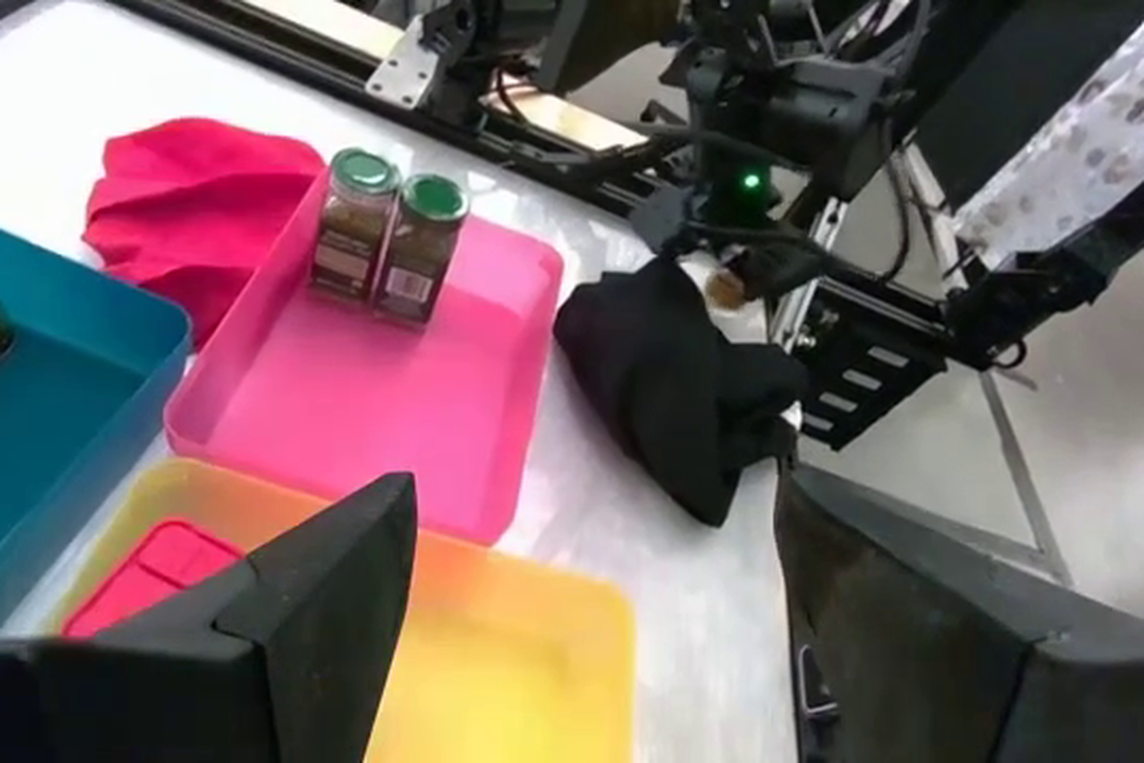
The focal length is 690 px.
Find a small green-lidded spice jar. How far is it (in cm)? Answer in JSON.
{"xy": [435, 204], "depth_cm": 43.8}
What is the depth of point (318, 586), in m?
0.069
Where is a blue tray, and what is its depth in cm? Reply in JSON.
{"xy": [1, 473], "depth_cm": 35.7}
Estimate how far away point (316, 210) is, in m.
0.481
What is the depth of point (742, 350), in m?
0.552
